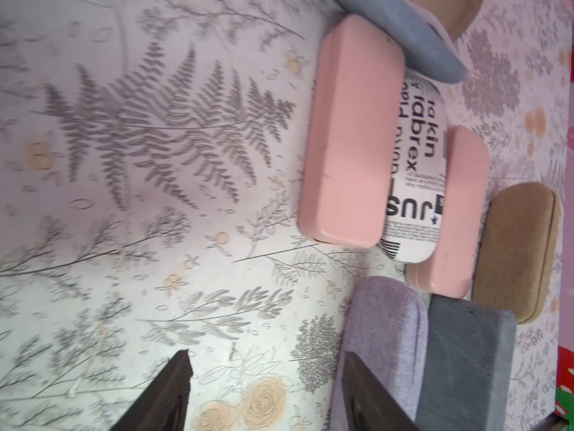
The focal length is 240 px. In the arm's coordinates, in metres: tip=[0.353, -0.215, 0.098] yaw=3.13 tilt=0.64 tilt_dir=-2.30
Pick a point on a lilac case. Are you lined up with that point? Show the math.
Lilac case: at (384, 328)
Where the gripper would land if lowered vertically: (220, 297)
Offset right in the picture ≈ 0.114 m
Offset up in the picture ≈ -0.026 m
Picture right, in the arm's axes = (cos(yaw), sin(yaw)) = (cos(3.13), sin(3.13)) = (-1.000, 0.012)
Picture up, in the arm's axes = (-sin(yaw), cos(yaw)) = (-0.012, -1.000)
Move = offset right × picture right + offset up × picture up = 0.114 × (-1.000, 0.012) + (-0.026) × (-0.012, -1.000) = (-0.114, 0.027) m
New position = tip + move = (0.353, -0.215) + (-0.114, 0.027) = (0.239, -0.188) m
Distance to move = √((-0.114)² + 0.027²) = 0.117 m
Lined up (within 0.02 m)? 0.117 ≥ 0.02, so no
